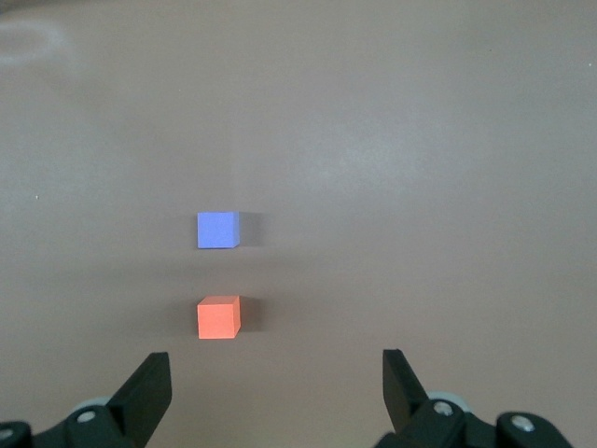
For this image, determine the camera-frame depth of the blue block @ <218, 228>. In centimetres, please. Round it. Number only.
60
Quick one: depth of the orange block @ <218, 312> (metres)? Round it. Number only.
0.62
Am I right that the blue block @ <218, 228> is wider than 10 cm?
No.
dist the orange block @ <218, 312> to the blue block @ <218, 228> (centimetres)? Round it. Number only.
14
